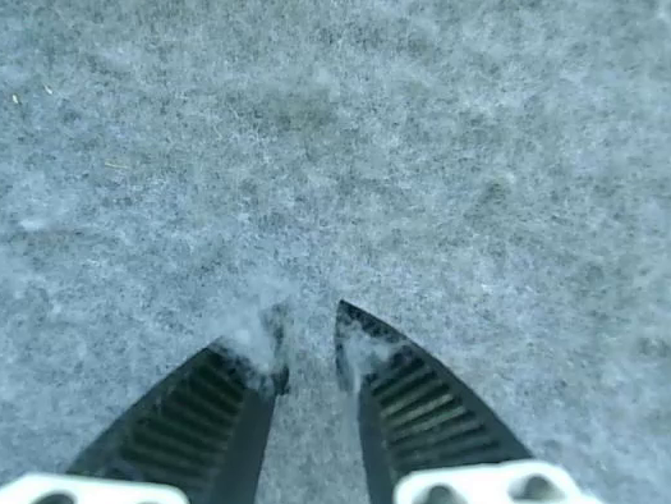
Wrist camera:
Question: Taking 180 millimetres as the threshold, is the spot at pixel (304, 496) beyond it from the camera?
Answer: no

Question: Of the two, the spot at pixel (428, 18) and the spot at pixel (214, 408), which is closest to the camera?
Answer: the spot at pixel (214, 408)

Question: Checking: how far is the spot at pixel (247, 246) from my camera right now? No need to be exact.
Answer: 135 millimetres

